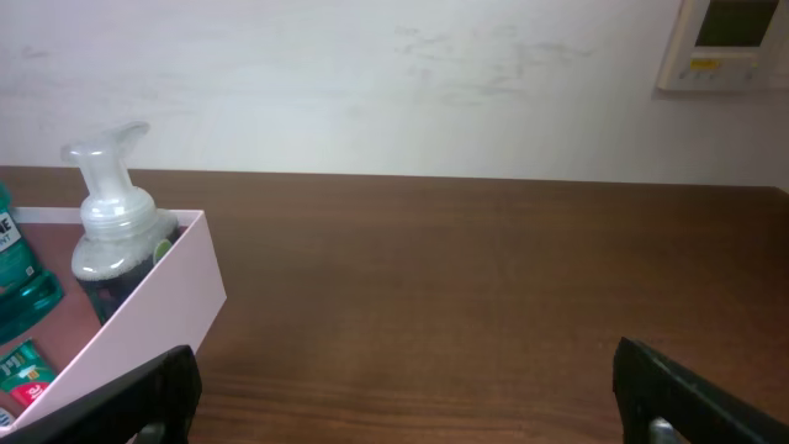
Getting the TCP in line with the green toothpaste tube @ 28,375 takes 250 mm to the left and 140 mm down.
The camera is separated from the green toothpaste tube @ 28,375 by 274 mm.
